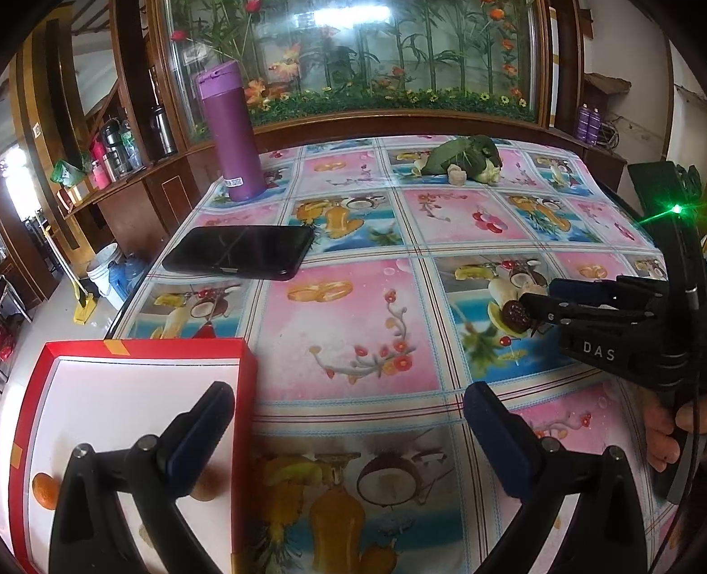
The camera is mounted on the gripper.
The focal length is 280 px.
* **d(the black phone near (x=239, y=257), the red box near (x=244, y=398)):** 16 cm
* **d(the brownish fruit near (x=209, y=486), the purple flask near (x=235, y=133)):** 41 cm
* **d(the surface at (x=323, y=277), the surface at (x=479, y=143)):** 32 cm
* **d(the surface at (x=342, y=252), the surface at (x=480, y=525)):** 24 cm
